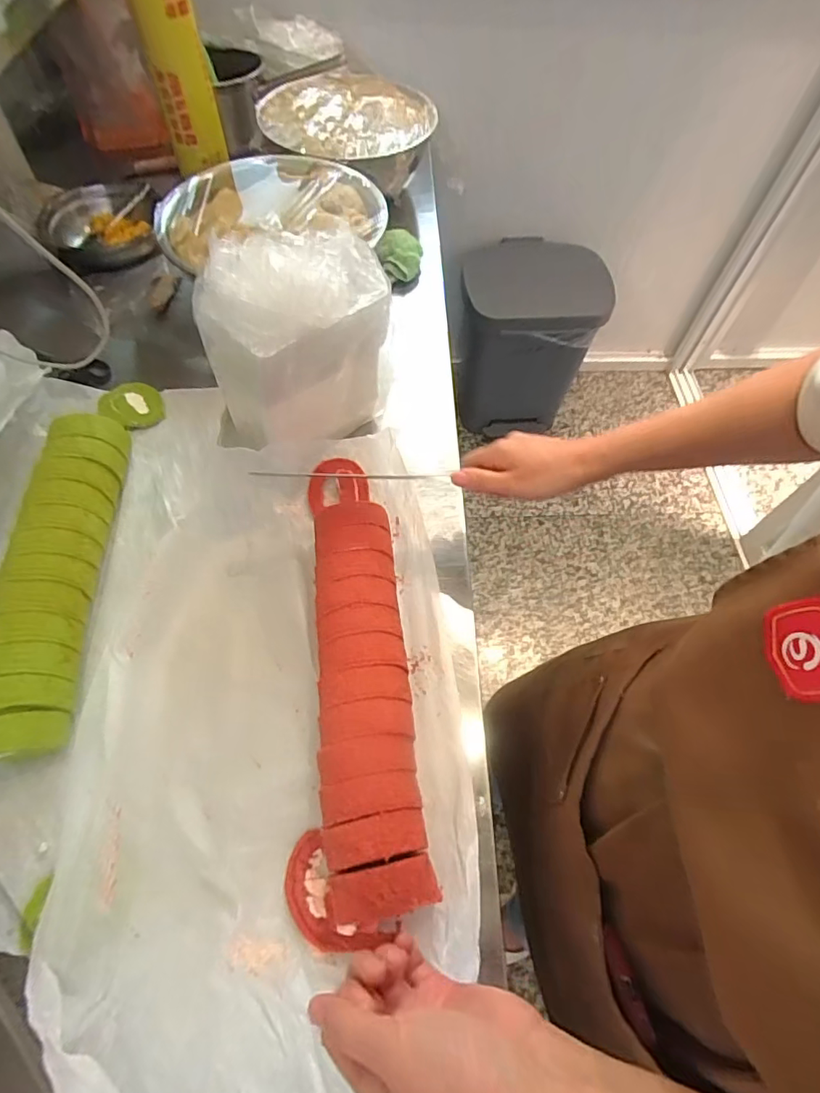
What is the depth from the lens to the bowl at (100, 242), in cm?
82.8
